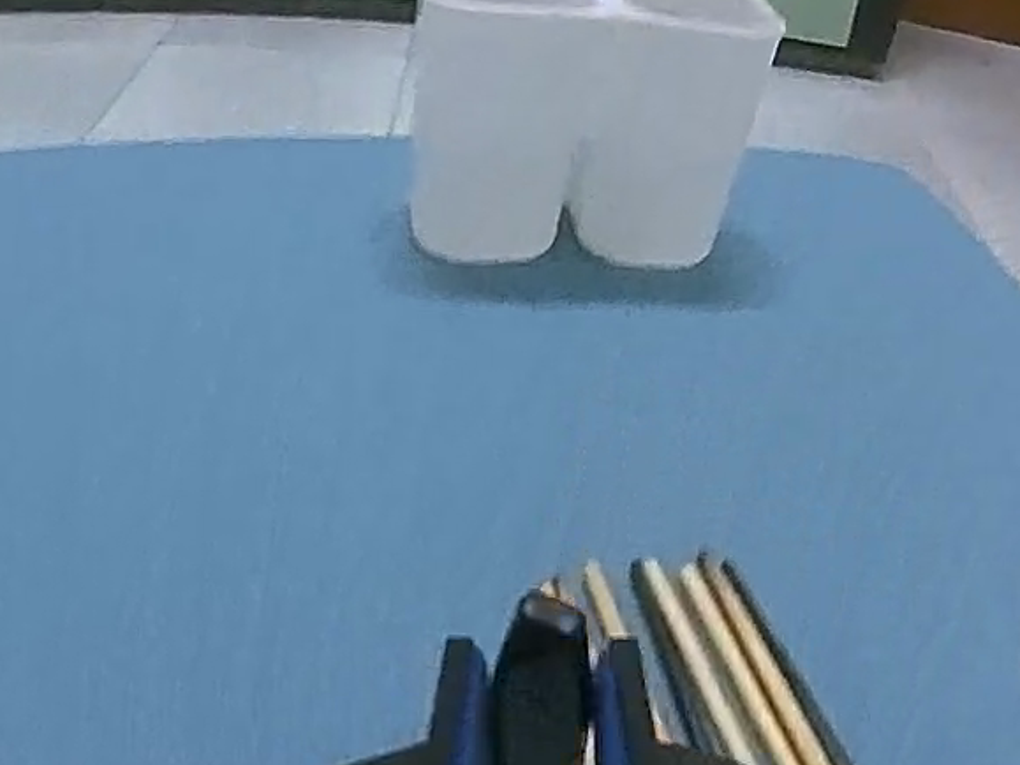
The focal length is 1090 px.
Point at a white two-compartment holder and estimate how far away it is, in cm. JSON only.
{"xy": [587, 122], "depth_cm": 44.7}
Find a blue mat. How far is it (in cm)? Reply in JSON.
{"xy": [182, 492], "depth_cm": 35.2}
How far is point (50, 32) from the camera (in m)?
1.948
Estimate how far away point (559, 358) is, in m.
0.433
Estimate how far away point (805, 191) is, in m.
0.581
